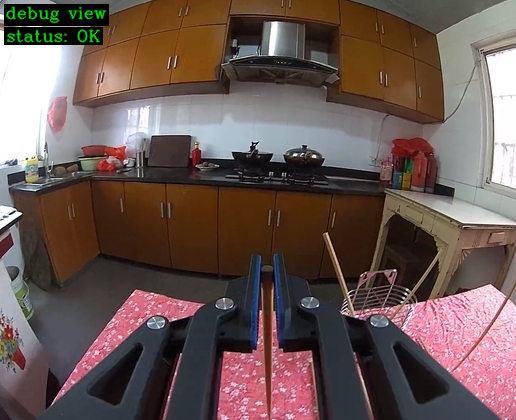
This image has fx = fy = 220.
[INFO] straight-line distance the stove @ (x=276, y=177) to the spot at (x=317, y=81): 0.9 metres
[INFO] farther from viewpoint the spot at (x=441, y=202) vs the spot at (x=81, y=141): the spot at (x=81, y=141)
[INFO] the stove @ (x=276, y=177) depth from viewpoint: 1.5 metres
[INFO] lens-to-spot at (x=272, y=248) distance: 1.5 metres
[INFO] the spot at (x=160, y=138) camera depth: 1.8 metres
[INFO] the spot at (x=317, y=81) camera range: 1.6 metres
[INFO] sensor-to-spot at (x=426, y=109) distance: 1.4 metres
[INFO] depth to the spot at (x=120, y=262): 1.6 metres
